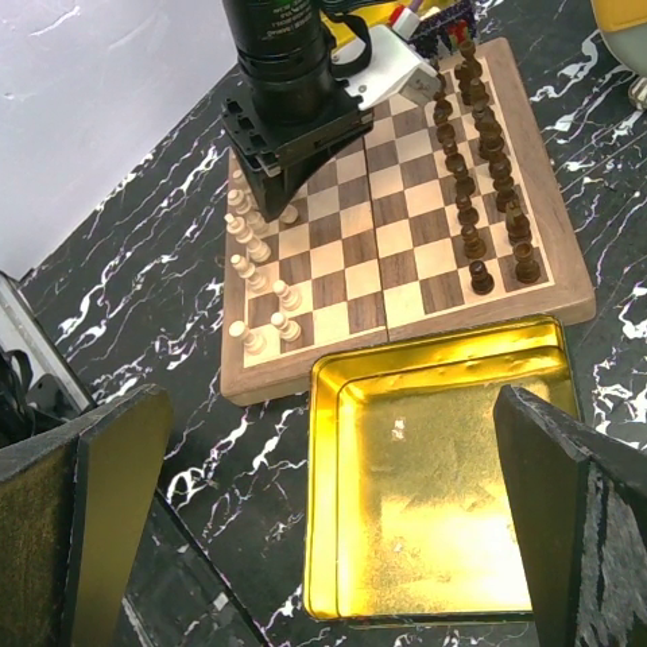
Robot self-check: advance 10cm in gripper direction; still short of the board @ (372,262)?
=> yes
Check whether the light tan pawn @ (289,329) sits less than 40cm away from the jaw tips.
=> yes
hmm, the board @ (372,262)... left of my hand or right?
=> right
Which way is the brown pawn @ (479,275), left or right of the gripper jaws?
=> right
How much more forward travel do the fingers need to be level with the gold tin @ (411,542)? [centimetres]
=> 5.4cm
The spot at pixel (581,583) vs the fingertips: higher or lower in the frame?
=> lower
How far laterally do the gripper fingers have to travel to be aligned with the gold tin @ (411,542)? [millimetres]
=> 42mm to the right
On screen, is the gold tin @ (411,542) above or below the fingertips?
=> below
